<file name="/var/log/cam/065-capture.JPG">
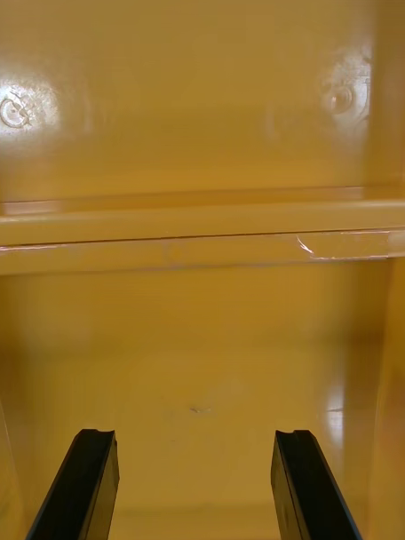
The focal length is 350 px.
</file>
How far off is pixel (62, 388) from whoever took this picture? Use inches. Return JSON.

{"estimate_in": 10.6}

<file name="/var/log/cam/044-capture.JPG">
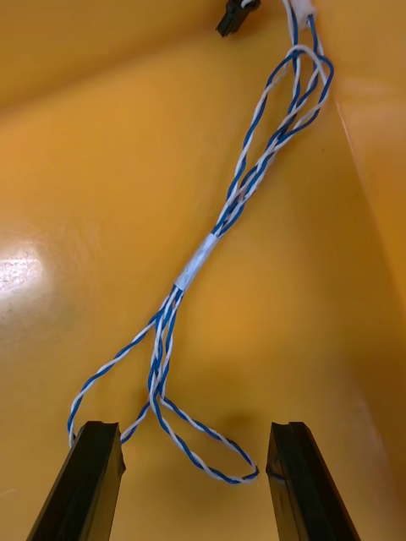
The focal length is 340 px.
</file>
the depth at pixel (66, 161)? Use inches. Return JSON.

{"estimate_in": 4.2}

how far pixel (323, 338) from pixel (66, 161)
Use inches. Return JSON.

{"estimate_in": 4.1}

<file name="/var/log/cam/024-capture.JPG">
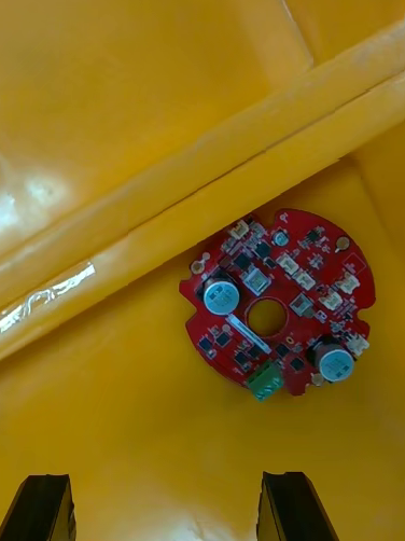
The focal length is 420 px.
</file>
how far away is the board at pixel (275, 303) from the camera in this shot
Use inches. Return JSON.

{"estimate_in": 8.4}

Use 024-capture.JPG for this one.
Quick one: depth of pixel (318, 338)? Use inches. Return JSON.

{"estimate_in": 8.3}

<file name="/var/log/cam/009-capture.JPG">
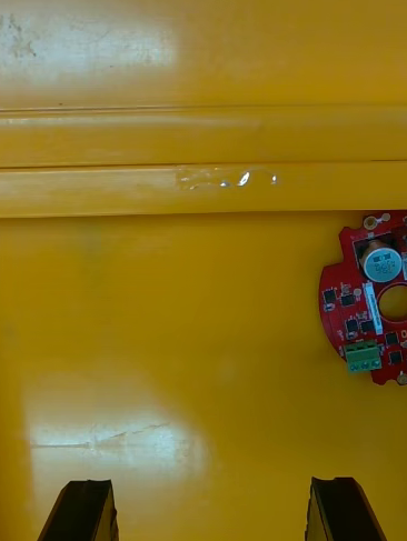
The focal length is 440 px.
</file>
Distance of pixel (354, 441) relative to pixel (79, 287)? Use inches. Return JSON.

{"estimate_in": 6.7}

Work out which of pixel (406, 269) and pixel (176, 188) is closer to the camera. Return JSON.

{"estimate": "pixel (176, 188)"}

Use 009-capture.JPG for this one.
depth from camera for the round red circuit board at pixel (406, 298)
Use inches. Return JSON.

{"estimate_in": 8.1}

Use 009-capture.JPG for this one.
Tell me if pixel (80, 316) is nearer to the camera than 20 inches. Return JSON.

{"estimate": true}

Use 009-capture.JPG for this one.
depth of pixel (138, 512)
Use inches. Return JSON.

{"estimate_in": 9.9}

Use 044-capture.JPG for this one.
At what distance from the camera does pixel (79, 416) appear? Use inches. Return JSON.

{"estimate_in": 4.5}

